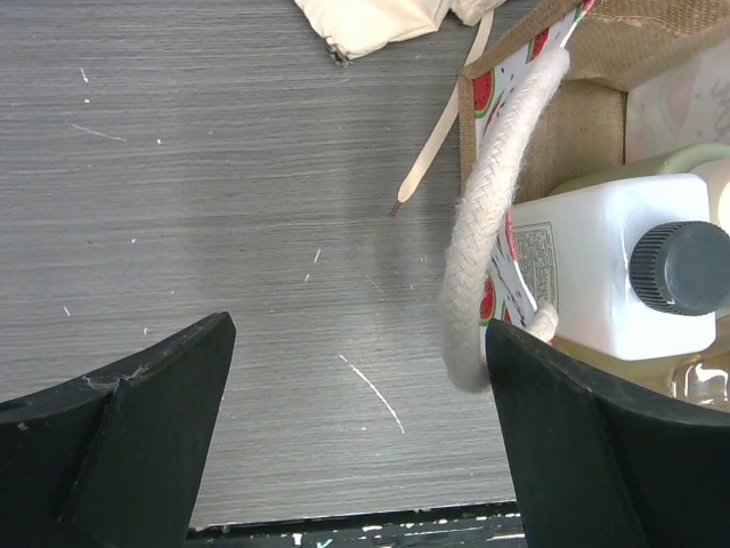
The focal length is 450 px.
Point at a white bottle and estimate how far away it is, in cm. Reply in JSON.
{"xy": [637, 284], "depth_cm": 17.1}
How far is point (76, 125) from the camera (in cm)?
31.0
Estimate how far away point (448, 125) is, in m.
0.329
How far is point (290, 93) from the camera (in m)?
0.320
